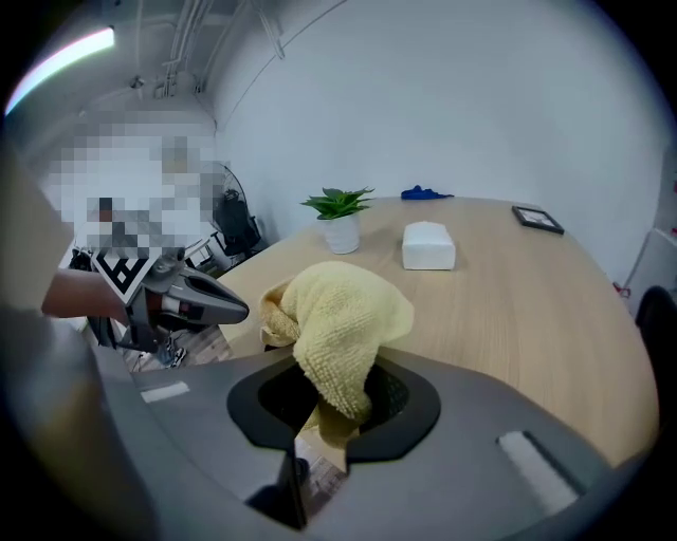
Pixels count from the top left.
How far does the camera sit from the spot at pixel (463, 218)?
It's 16.8 inches away.

Tell me the distance between the camera and the spot at pixel (237, 235).
The camera is 71.4 inches from the spot at pixel (237, 235).

Quick one: the spot at pixel (314, 129) or the spot at pixel (342, 403), which is farther out from the camera?
The spot at pixel (314, 129) sits farther back.

In this picture, how far from the camera is the yellow cloth near (339, 306)?
Maybe 2.8 inches.

Which lies at the greater depth: the spot at pixel (479, 306) or the spot at pixel (349, 410)?
It would be the spot at pixel (479, 306).

